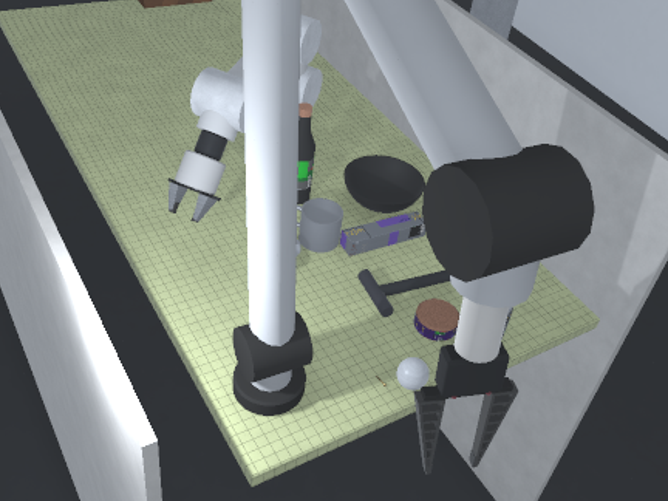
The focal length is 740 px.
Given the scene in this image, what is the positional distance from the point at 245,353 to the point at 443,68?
689 millimetres

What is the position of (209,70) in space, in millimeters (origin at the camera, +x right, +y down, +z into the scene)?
(-234, -340, 1418)

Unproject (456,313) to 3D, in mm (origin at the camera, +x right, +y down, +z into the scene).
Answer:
(234, 119, 1400)

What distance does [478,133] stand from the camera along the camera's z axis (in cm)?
56.7

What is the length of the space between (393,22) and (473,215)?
19.1 centimetres

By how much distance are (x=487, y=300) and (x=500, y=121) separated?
5.63 inches

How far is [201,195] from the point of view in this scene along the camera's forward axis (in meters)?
1.414

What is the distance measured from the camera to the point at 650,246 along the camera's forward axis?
1.451 m

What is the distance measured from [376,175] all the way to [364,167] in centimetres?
3.6

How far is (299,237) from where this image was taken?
61.27 inches

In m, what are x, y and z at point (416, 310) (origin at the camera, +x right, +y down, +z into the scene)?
(0.157, 0.112, 1.400)

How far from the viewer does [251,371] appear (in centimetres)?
115.9

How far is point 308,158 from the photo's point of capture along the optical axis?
61.98 inches

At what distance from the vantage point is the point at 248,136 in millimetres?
972

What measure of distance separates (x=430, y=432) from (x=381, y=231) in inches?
34.32

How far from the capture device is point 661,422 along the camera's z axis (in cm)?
248.3

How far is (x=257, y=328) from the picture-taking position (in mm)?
1143
